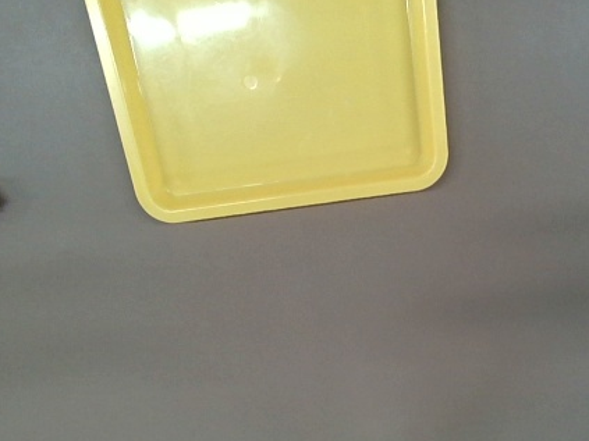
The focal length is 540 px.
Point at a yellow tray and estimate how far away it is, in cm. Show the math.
Location: (275, 77)
Endpoints: (109, 86), (439, 58)
Apparent size = √((439 - 109)² + (86 - 58)²) = 331 px
Actual size ≈ 33.1 cm
Distance from the camera = focal length × actual size / apparent size = 540 × 33.1 / 331 = 54.0 cm
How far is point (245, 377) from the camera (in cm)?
67.0
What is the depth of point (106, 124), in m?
0.575
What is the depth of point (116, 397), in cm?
67.8
